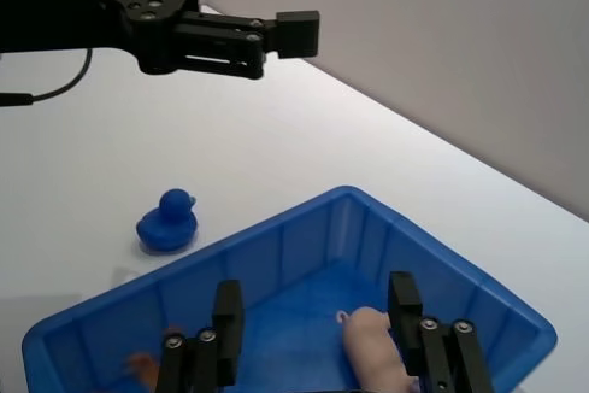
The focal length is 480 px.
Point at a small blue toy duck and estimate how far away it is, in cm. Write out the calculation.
Location: (168, 223)
Opposite edges: (147, 251), (195, 199)
Span in the image = sqrt((195 - 147)^2 + (251 - 199)^2) = 71 px
Actual span ≈ 5.8 cm
Depth = focal length * actual span / span in the image = 480 * 5.8 / 71 = 39.2 cm
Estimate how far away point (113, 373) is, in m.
0.288
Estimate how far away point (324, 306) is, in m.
0.357
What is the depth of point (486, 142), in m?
0.551
